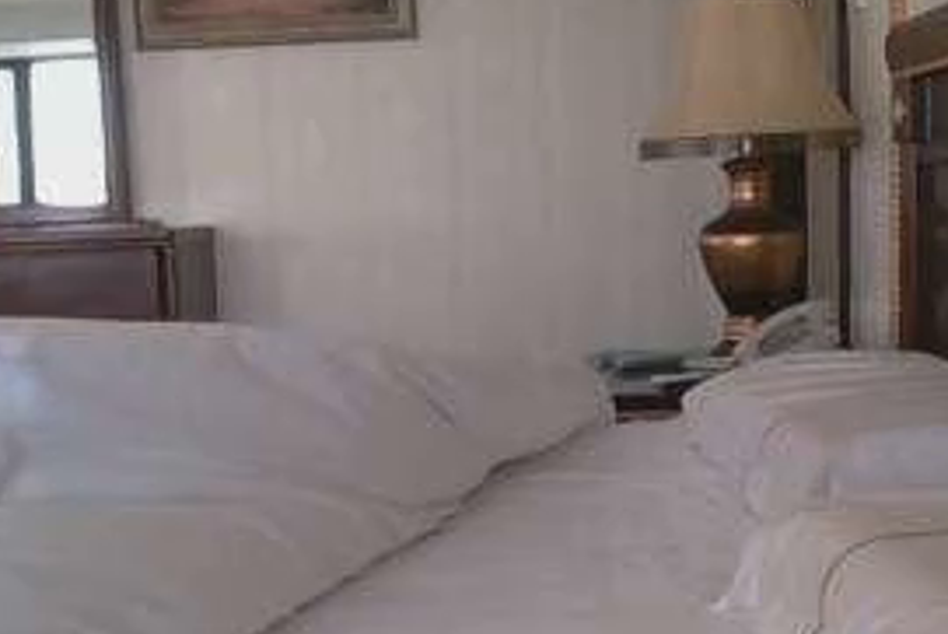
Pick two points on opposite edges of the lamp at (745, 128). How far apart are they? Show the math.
Actual size: about 54.5 cm
Endpoints: (693, 3), (803, 268)
Size in the image = sqrt((803 - 693)^2 + (268 - 3)^2) = 287 px
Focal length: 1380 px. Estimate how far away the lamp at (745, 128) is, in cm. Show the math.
Distance = focal length * actual size / size in the image = 1380 * 54.5 / 287 = 262.1 cm
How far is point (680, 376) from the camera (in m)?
2.402
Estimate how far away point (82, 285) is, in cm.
347.0
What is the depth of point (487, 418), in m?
1.594
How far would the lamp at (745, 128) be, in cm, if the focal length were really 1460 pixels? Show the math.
Distance = focal length * actual size / size in the image = 1460 * 54.5 / 287 = 277.2 cm
